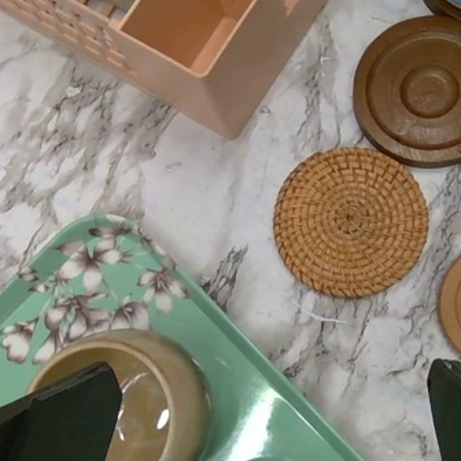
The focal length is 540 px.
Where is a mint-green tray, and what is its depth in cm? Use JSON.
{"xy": [99, 277], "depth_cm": 38.5}
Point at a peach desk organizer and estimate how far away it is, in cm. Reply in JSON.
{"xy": [206, 39], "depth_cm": 39.9}
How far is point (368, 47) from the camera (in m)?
0.381
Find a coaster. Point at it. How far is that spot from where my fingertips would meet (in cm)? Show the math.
Where the fingertips would meet: at (272, 373), depth ≈ 14.9 cm
Coaster: at (350, 224), depth ≈ 37.3 cm
Ahead = object depth - fingertip depth = 37.3 - 14.9 = 22.4 cm
Right of the fingertips ≈ 4.3 cm
Down from the fingertips ≈ -7.5 cm
Straight-line distance = √(ahead² + right² + down²) = √(22.4² + 4.3² + (-7.5)²) = 24.0 cm
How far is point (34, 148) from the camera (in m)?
0.407
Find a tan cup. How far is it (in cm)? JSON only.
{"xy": [143, 446], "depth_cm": 35.5}
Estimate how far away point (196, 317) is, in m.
0.376
